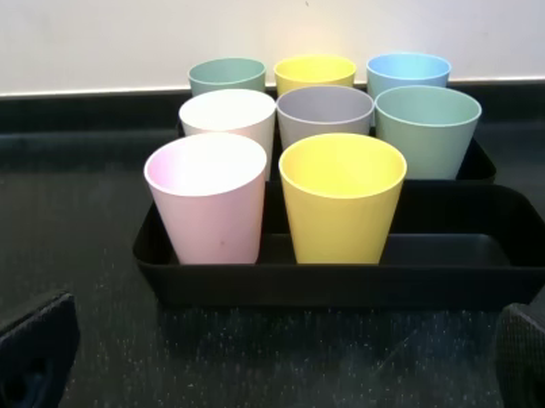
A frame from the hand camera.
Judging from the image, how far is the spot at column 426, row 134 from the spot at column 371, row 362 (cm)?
The Euclidean distance from the spot at column 426, row 134 to the spot at column 371, row 362 measures 15.1 centimetres.
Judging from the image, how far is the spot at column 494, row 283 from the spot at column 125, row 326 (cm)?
The Euclidean distance from the spot at column 494, row 283 to the spot at column 125, row 326 measures 22.5 centimetres.
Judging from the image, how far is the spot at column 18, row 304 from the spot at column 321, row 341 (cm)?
The Euclidean distance from the spot at column 18, row 304 to the spot at column 321, row 341 measures 20.6 centimetres.
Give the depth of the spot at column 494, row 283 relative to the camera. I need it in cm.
The camera depth at the spot at column 494, row 283 is 25.5 centimetres.
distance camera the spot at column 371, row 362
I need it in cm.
The z-distance from the camera to the spot at column 371, row 362 is 25.0 centimetres.
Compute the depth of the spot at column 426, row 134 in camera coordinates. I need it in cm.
Along the camera's viewing axis, the spot at column 426, row 134 is 29.4 centimetres out.
